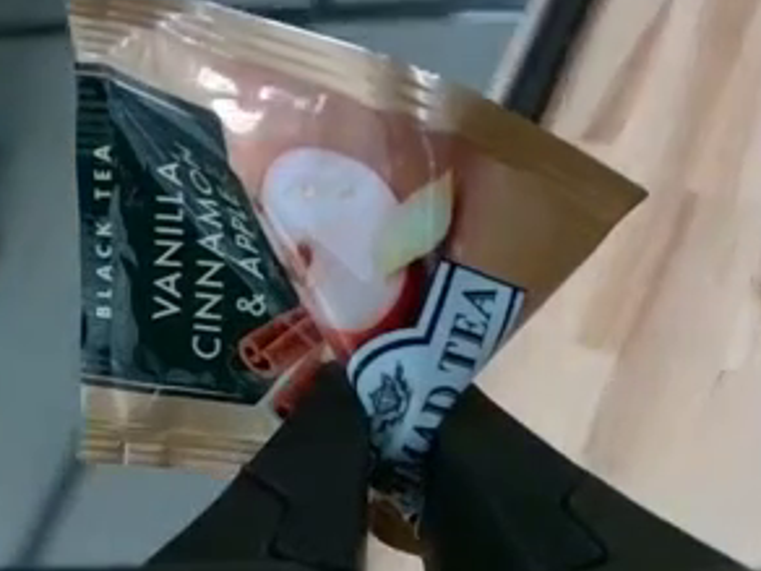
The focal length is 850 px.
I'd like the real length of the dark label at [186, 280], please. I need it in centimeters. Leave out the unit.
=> 3.8
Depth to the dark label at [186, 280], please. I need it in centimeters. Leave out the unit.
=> 10.9
